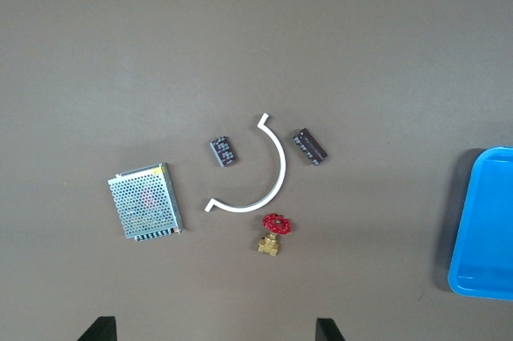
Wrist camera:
Which direction, right or left, would the red handwheel valve travel in this view if relocated to the gripper's other side?
left
If I nudge the red handwheel valve horizontally to decrease its separation from the gripper, does it move left or right?
left
